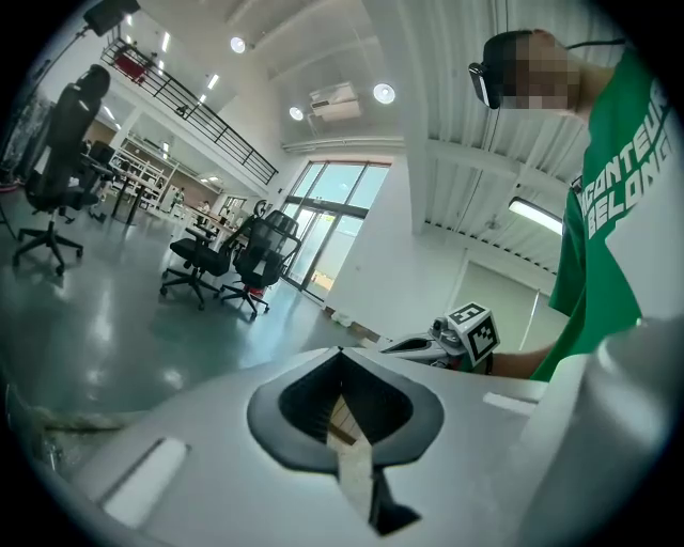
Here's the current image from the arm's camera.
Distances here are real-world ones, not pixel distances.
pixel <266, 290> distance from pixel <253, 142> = 17.5 feet
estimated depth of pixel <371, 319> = 10.2 feet
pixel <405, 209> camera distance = 11.0 feet
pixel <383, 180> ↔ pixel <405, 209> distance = 4.7 feet
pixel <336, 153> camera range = 15.2 feet
